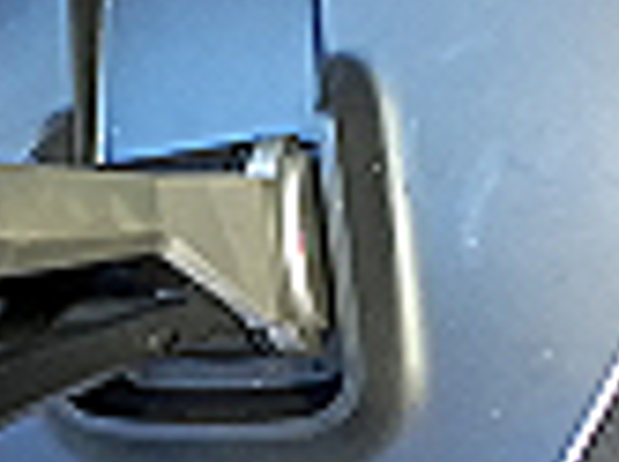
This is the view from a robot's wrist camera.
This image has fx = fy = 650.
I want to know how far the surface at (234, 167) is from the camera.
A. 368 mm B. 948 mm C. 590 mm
A.

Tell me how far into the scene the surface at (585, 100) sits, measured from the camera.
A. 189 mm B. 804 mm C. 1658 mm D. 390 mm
D.

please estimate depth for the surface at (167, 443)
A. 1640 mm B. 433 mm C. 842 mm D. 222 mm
B.

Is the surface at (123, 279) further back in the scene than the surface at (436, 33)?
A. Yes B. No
B.

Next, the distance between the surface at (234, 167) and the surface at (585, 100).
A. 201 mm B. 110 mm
A.

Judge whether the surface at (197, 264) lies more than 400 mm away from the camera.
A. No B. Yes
A.

